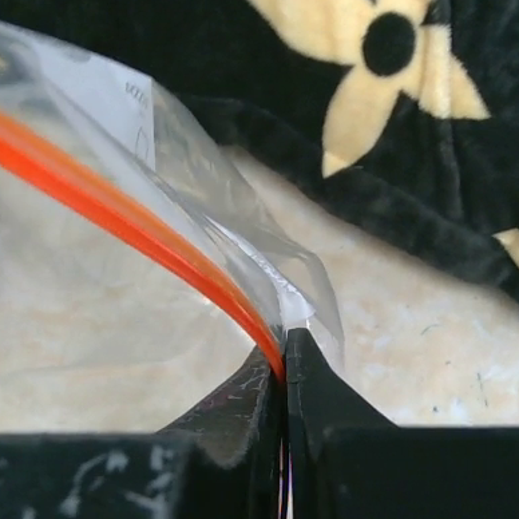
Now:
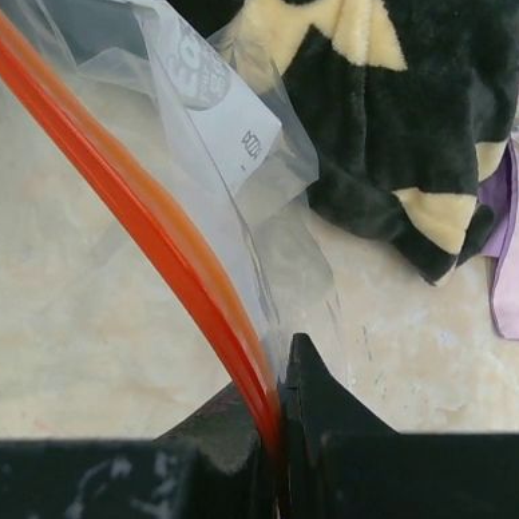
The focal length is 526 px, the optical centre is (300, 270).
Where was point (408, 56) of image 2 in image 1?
[490, 106]
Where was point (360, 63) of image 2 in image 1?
[444, 116]
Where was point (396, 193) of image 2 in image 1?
[497, 236]
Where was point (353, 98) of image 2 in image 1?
[442, 147]
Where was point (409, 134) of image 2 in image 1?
[500, 176]
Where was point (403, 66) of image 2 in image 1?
[486, 115]
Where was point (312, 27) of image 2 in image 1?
[401, 93]
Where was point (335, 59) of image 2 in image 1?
[422, 117]
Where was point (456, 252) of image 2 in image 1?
out of view
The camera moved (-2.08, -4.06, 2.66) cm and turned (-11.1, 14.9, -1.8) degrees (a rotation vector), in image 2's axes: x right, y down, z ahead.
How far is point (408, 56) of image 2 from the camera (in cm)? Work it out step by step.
Match in image 1: (490, 106)
Lens distortion: small
Without the rotation = (490, 106) rotated by (11.1, -14.9, 1.8) degrees = (361, 4)
Parallax in y = 4 - 56 = -52 px
Pixels from centre = 4 - 270 = -266 px
Depth = (focal length × move down - pixels from centre × move ahead) / parallax = (526 × (-4.06) - (-266) × 2.66) / (-52) = (-2135.56 - (-707.56)) / (-52) = -1428 / (-52) = 27.5 cm
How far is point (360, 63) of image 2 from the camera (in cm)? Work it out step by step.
Match in image 1: (444, 116)
Lens distortion: small
Without the rotation = (444, 116) rotated by (11.1, -14.9, 1.8) degrees = (315, 8)
Parallax in y = 8 - 63 = -55 px
Pixels from centre = 8 - 270 = -262 px
Depth = (focal length × move down - pixels from centre × move ahead) / parallax = (526 × (-4.06) - (-262) × 2.66) / (-55) = (-2135.56 - (-696.92)) / (-55) = -1438.64 / (-55) = 26.2 cm
